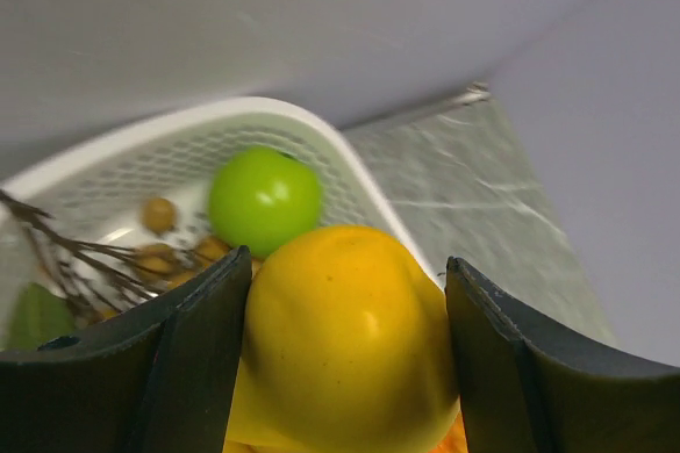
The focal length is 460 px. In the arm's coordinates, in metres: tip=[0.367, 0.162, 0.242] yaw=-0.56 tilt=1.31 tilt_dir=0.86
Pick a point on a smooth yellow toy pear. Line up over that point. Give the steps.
Smooth yellow toy pear: pixel (349, 394)
Going straight down, the gripper lands at: (352, 264)
Gap right in the picture ≈ -0.011 m
Gap up in the picture ≈ -0.040 m
Picture right, in the arm's axes = (cos(yaw), sin(yaw)) = (cos(-0.56), sin(-0.56)) = (0.847, -0.531)
Picture up, in the arm's axes = (-sin(yaw), cos(yaw)) = (0.531, 0.847)
Move = gap right * picture right + gap up * picture up = -0.011 * (0.847, -0.531) + (-0.040) * (0.531, 0.847) = (-0.031, -0.028) m
New position = tip + move = (0.367, 0.162) + (-0.031, -0.028) = (0.336, 0.134) m
Distance to move = sqrt((-0.031)^2 + (-0.028)^2) = 0.042 m
Lined up already (within 0.02 m)? 0.042 >= 0.02, so no
